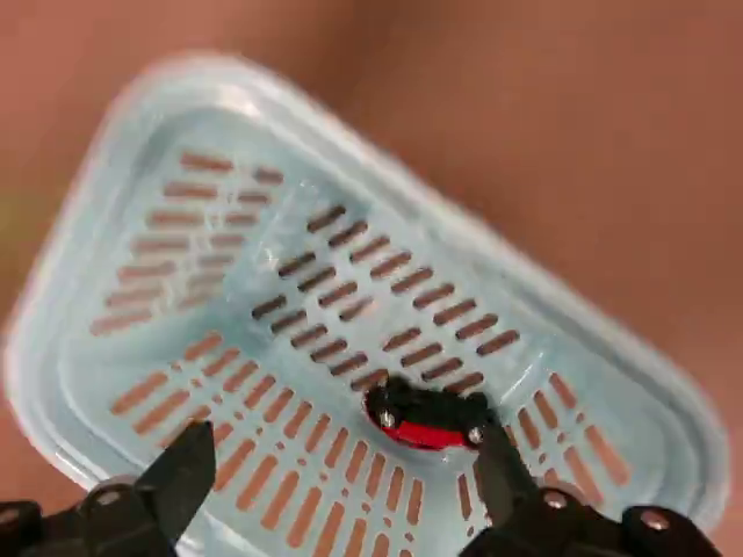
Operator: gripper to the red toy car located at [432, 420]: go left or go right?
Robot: Hmm, right.
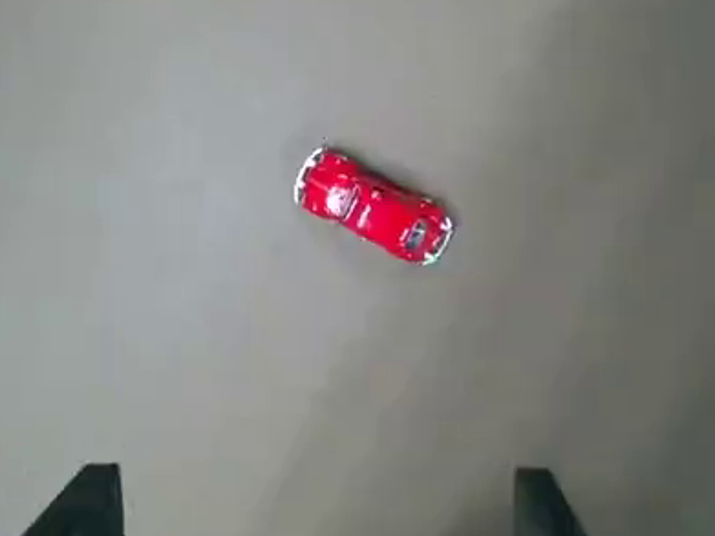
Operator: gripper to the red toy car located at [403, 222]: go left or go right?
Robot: Hmm, right.
